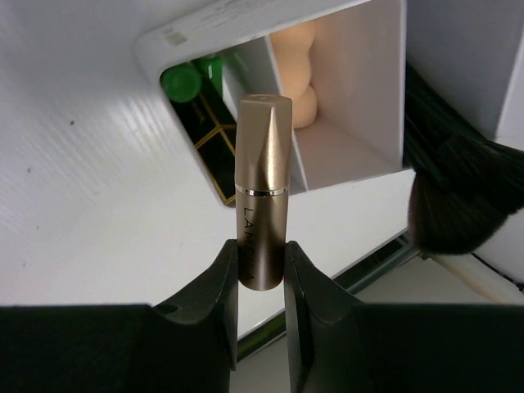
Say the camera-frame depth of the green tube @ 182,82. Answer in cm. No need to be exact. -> 14 centimeters
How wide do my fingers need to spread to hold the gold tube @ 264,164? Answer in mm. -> 21 millimeters
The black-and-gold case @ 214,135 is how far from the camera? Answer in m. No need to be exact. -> 0.18 meters
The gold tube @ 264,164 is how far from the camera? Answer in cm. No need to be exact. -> 12 centimeters
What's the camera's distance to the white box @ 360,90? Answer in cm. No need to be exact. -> 18 centimeters
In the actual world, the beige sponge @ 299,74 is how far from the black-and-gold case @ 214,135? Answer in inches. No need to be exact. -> 2 inches
